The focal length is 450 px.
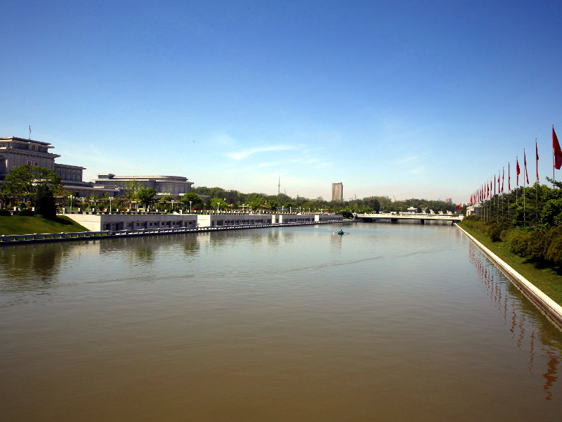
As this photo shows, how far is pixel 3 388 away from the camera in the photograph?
13.5 m

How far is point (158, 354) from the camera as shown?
1671 cm

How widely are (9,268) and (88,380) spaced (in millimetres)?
27765

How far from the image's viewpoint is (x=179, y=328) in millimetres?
20145

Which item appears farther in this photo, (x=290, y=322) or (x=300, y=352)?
(x=290, y=322)

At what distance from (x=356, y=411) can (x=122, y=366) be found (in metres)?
8.11

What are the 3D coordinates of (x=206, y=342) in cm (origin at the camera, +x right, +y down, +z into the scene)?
(-301, 533, 1821)

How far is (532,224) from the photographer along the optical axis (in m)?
56.6

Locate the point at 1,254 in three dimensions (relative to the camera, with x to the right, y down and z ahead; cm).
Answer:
(-2840, 440, 4575)

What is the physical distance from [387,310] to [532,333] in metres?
6.93

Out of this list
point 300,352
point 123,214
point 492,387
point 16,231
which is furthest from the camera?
point 123,214

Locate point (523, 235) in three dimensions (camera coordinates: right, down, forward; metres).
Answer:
(23.47, 2.36, 43.05)

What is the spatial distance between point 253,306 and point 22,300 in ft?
43.1

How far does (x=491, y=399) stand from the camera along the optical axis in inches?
515

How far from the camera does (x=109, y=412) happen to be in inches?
476

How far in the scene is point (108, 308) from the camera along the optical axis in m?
24.0

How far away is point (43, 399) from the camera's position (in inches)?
503

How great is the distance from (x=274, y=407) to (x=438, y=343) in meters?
8.87

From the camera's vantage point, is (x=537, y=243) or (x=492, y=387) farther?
(x=537, y=243)

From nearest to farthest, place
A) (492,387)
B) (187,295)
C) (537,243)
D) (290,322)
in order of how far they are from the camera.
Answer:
(492,387) < (290,322) < (187,295) < (537,243)

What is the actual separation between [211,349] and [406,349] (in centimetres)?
766

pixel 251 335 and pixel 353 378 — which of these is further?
pixel 251 335

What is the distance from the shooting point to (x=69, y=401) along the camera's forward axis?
1269 cm
